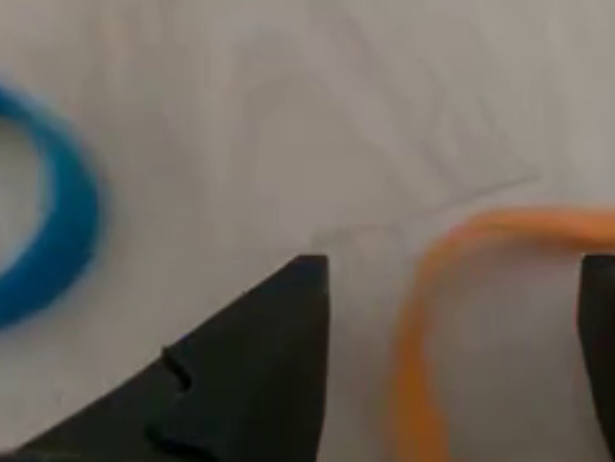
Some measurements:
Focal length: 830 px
The distance between the lens and pixel (509, 435) is 11 centimetres.
Pixel (361, 363) has a depth from the camera of 12 centimetres.
A string stretched from pixel (156, 54) to pixel (445, 197) would measure 5 centimetres.
The depth of pixel (445, 197) is 12 centimetres.
The camera is separated from pixel (156, 54) by 14 centimetres.
Pixel (353, 162) is at a depth of 13 centimetres.
Pixel (509, 435) and pixel (560, 276) sit about 2 centimetres from each other.
